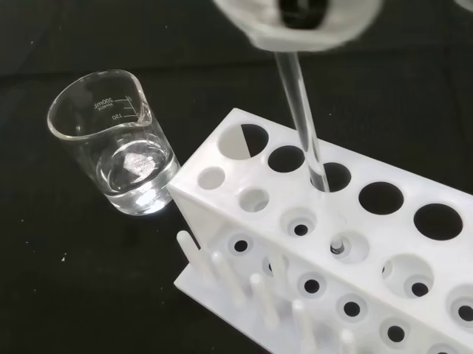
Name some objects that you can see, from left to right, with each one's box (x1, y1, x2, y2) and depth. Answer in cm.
- clear glass beaker: [47, 70, 180, 215], 36.1 cm
- white test tube rack: [168, 109, 473, 354], 21.2 cm

